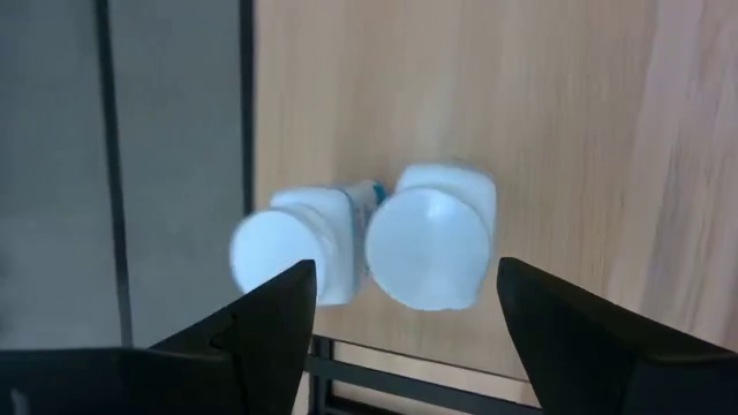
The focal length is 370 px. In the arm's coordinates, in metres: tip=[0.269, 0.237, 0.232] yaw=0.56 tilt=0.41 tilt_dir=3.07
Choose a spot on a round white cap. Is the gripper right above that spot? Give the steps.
Round white cap: pixel (429, 242)
Going straight down, the gripper lands at: (415, 267)
Offset right in the image ≈ 0.004 m
Offset up in the image ≈ 0.009 m
Image right, in the arm's axes = (cos(yaw), sin(yaw)) = (cos(0.56), sin(0.56)) = (0.847, 0.531)
Image up, in the arm's axes = (-sin(yaw), cos(yaw)) = (-0.531, 0.847)
Move = offset right × image right + offset up × image up = 0.004 × (0.847, 0.531) + 0.009 × (-0.531, 0.847) = (-0.001, 0.010) m
Goal = tip + move = (0.269, 0.237) + (-0.001, 0.010) = (0.268, 0.247) m
Distance to move = √((-0.001)² + 0.010²) = 0.010 m
Lined up (within 0.02 m)? 0.010 < 0.02, so yes
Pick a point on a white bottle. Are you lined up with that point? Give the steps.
White bottle: pixel (311, 225)
Going straight down, the gripper lands at: (415, 267)
Offset right in the image ≈ -0.036 m
Offset up in the image ≈ 0.013 m
Image right, in the arm's axes = (cos(yaw), sin(yaw)) = (cos(0.56), sin(0.56)) = (0.847, 0.531)
Image up, in the arm's axes = (-sin(yaw), cos(yaw)) = (-0.531, 0.847)
Move = offset right × image right + offset up × image up = -0.036 × (0.847, 0.531) + 0.013 × (-0.531, 0.847) = (-0.037, -0.008) m
Goal = tip + move = (0.269, 0.237) + (-0.037, -0.008) = (0.232, 0.229) m
Distance to move = √((-0.037)² + (-0.008)²) = 0.038 m
Lined up (within 0.02 m)? 0.038 ≥ 0.02, so no
